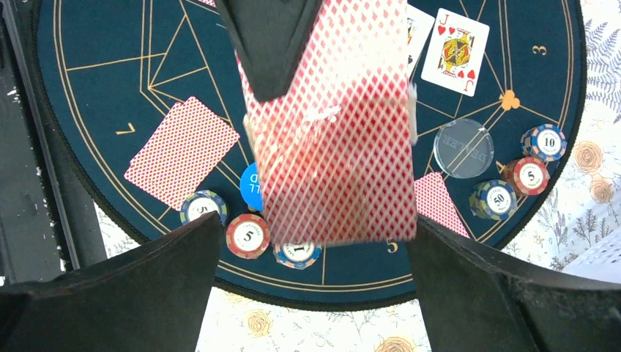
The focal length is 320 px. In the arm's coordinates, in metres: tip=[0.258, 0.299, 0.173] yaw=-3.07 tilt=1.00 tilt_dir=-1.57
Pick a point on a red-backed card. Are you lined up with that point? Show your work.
Red-backed card: pixel (195, 138)
Spot straight below the gripper: (311, 218)
Gap right in the picture ≈ -0.099 m
Gap up in the picture ≈ 0.077 m
Picture right, in the arm's axes = (cos(yaw), sin(yaw)) = (cos(-3.07), sin(-3.07)) = (-0.997, -0.072)
Picture up, in the arm's axes = (-sin(yaw), cos(yaw)) = (0.072, -0.997)
Move = gap right × picture right + gap up × picture up = -0.099 × (-0.997, -0.072) + 0.077 × (0.072, -0.997) = (0.104, -0.070) m
New position = tip + move = (0.258, 0.299) + (0.104, -0.070) = (0.362, 0.229) m
Length of the move = √(0.104² + (-0.070)²) = 0.125 m
Lined up (within 0.02 m)? 0.125 ≥ 0.02, so no
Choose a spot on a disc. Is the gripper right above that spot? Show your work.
Disc: pixel (247, 230)
Spot straight below the gripper: (311, 218)
Gap right in the picture ≈ -0.045 m
Gap up in the picture ≈ -0.011 m
Picture right, in the arm's axes = (cos(yaw), sin(yaw)) = (cos(-3.07), sin(-3.07)) = (-0.997, -0.072)
Picture up, in the arm's axes = (-sin(yaw), cos(yaw)) = (0.072, -0.997)
Move = gap right × picture right + gap up × picture up = -0.045 × (-0.997, -0.072) + (-0.011) × (0.072, -0.997) = (0.044, 0.014) m
New position = tip + move = (0.258, 0.299) + (0.044, 0.014) = (0.302, 0.313) m
Length of the move = √(0.044² + 0.014²) = 0.046 m
Lined up (within 0.02 m)? 0.046 ≥ 0.02, so no
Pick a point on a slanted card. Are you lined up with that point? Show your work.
Slanted card: pixel (455, 51)
Spot straight below the gripper: (311, 218)
Gap right in the picture ≈ 0.176 m
Gap up in the picture ≈ 0.183 m
Picture right, in the arm's axes = (cos(yaw), sin(yaw)) = (cos(-3.07), sin(-3.07)) = (-0.997, -0.072)
Picture up, in the arm's axes = (-sin(yaw), cos(yaw)) = (0.072, -0.997)
Move = gap right × picture right + gap up × picture up = 0.176 × (-0.997, -0.072) + 0.183 × (0.072, -0.997) = (-0.162, -0.195) m
New position = tip + move = (0.258, 0.299) + (-0.162, -0.195) = (0.096, 0.104) m
Length of the move = √((-0.162)² + (-0.195)²) = 0.254 m
Lined up (within 0.02 m)? 0.254 ≥ 0.02, so no
